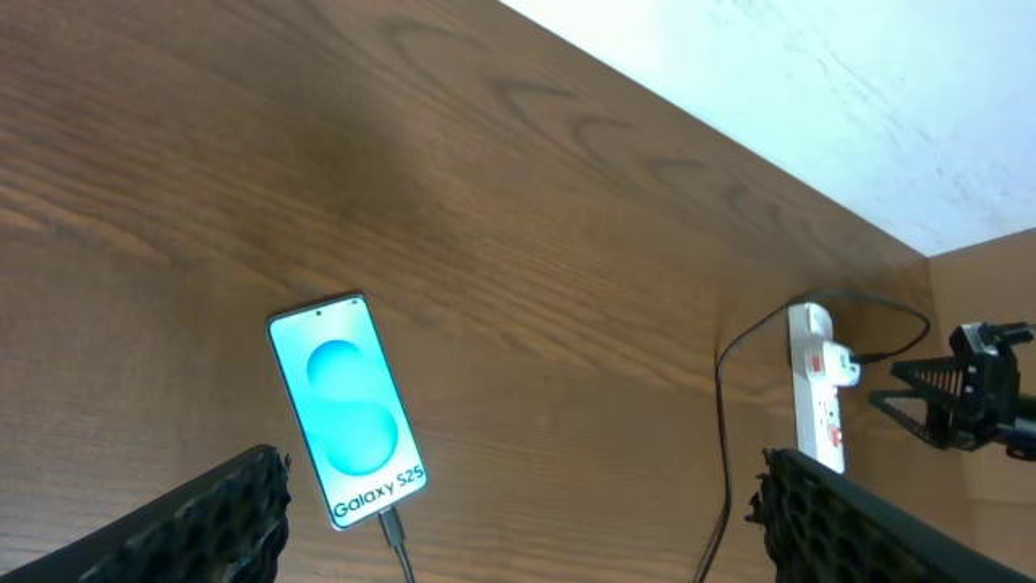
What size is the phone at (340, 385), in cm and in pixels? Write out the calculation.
Physical size ≈ 14.7 cm
Opposite edges: (313, 304), (383, 510)
Apparent size = √((383 − 313)² + (510 − 304)²) = 218 px
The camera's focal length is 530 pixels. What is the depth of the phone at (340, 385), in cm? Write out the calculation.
Distance = focal length × physical size / apparent size = 530 × 14.7 / 218 = 35.7 cm
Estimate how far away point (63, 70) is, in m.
0.323
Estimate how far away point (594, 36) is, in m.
0.569
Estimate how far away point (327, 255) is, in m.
0.382
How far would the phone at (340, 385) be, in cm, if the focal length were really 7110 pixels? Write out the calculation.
Distance = focal length × physical size / apparent size = 7110 × 14.7 / 218 = 479.4 cm
